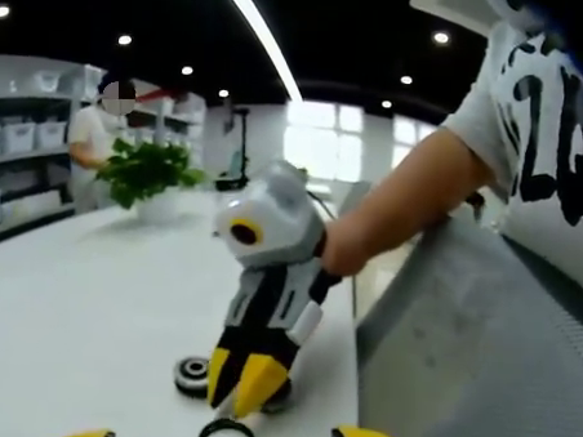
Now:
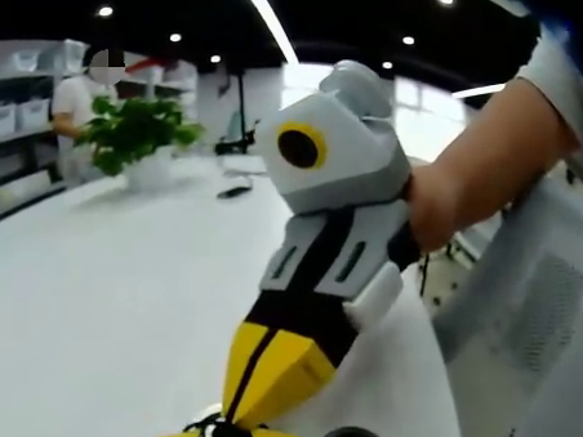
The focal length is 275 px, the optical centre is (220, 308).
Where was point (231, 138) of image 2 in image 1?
[231, 175]
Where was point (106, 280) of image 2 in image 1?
[127, 291]
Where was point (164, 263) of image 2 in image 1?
[168, 283]
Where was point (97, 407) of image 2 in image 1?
[125, 360]
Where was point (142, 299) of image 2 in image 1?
[153, 305]
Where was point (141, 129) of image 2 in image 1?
[153, 171]
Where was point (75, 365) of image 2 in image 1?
[109, 339]
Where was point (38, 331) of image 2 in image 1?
[78, 320]
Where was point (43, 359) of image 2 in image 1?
[85, 335]
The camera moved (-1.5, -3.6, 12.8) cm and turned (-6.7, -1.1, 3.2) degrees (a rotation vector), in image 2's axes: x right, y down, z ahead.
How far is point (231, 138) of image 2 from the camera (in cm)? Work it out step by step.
In image 1: (231, 175)
Lens distortion: too large to triangulate
Estimated depth: about 179.1 cm
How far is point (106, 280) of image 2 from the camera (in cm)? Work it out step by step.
In image 1: (127, 291)
Lens distortion: too large to triangulate
Estimated depth: about 29.6 cm
